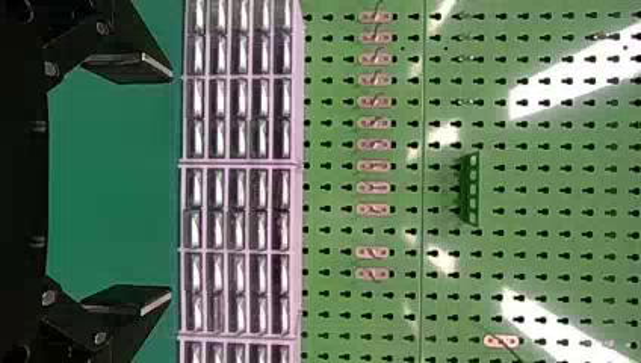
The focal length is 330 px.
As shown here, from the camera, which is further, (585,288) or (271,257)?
(585,288)

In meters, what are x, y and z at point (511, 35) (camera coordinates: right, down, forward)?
(0.436, -0.343, 0.743)

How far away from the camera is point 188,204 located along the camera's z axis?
625 mm

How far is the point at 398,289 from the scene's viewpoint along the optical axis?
29.75 inches

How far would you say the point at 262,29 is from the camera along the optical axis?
24.23 inches

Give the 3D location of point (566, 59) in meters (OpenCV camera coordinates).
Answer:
(0.563, -0.288, 0.744)

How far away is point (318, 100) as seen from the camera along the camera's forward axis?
0.767 metres

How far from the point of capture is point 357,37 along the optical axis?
0.761 metres

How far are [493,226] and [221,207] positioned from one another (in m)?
0.600

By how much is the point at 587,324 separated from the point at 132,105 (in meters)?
1.019

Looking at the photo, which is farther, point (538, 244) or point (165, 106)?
point (538, 244)

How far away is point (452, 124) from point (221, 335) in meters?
0.668

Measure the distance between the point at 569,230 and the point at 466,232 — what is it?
0.759ft

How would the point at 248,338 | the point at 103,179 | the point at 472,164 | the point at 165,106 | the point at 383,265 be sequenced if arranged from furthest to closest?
the point at 383,265 → the point at 472,164 → the point at 248,338 → the point at 165,106 → the point at 103,179

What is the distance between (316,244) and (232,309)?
23.5 cm

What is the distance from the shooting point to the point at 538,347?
740 mm

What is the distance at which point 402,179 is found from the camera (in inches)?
29.76

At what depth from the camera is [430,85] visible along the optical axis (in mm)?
753

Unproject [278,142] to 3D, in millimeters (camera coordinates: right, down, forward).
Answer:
(-82, -79, 620)

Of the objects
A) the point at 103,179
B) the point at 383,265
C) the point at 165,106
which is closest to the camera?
the point at 103,179

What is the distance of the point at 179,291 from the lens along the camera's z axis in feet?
2.069

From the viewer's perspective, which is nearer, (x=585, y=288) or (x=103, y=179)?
(x=103, y=179)

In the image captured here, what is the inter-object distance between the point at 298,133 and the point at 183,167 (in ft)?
0.769
